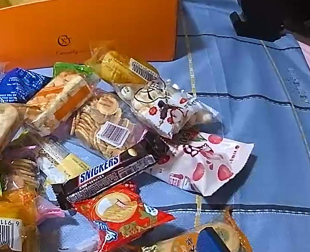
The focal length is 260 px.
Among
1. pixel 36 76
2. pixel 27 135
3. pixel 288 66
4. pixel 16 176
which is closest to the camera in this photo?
pixel 16 176

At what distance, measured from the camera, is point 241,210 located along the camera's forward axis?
0.246m

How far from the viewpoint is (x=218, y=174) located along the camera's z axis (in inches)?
9.52

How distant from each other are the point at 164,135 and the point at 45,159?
5.02 inches

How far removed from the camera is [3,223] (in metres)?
0.158

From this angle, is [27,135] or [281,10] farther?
[281,10]

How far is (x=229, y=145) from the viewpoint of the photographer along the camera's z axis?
27.9cm

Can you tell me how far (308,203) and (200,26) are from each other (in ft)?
1.215

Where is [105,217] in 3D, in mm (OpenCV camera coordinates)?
(-38, 72, 197)

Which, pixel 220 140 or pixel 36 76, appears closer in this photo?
pixel 220 140

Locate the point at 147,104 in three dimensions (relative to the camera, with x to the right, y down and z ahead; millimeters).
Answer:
(-8, -21, 264)

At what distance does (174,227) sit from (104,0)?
28.4cm

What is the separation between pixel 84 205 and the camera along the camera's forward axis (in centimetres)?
22.3

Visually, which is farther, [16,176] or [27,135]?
[27,135]

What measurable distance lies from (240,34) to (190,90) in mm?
223

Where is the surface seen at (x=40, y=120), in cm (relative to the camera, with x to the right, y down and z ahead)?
(-11.8, -0.7, 25.9)

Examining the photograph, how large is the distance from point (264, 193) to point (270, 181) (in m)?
0.018

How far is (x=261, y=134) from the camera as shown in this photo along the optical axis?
1.037ft

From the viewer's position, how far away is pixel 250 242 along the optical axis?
0.224 meters

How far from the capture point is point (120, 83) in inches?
11.55

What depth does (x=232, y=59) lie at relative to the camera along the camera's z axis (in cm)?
42.3

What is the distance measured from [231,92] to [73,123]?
0.717ft

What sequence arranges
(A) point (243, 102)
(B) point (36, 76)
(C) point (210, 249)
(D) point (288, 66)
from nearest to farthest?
(C) point (210, 249)
(B) point (36, 76)
(A) point (243, 102)
(D) point (288, 66)
